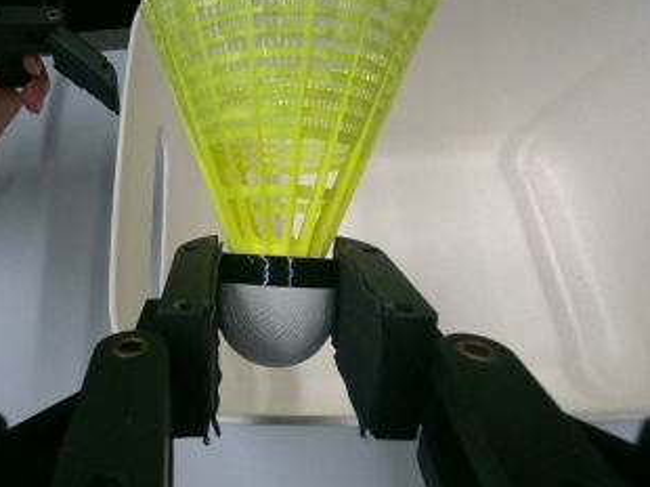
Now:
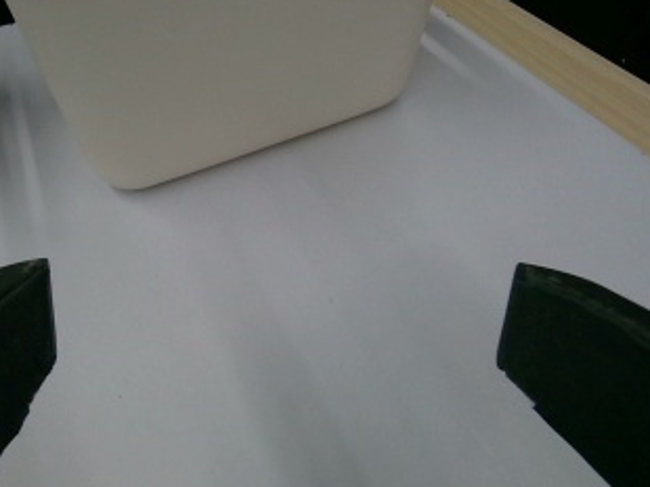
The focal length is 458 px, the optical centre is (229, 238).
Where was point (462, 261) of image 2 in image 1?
out of view
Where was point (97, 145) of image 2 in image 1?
hidden
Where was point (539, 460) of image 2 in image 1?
out of view
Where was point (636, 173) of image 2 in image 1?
out of view
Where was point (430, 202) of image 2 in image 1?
out of view
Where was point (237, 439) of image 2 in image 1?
out of view
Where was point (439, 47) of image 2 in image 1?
out of view
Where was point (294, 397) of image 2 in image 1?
out of view
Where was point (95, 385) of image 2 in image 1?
out of view
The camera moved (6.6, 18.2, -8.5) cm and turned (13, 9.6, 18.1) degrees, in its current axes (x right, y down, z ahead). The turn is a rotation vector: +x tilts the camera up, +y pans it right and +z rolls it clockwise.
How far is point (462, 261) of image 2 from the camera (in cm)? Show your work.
In image 1: out of view, so can't triangulate
Depth ≈ 26.9 cm
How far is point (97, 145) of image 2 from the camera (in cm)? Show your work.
In image 1: hidden, so can't triangulate
Depth ≈ 27.5 cm
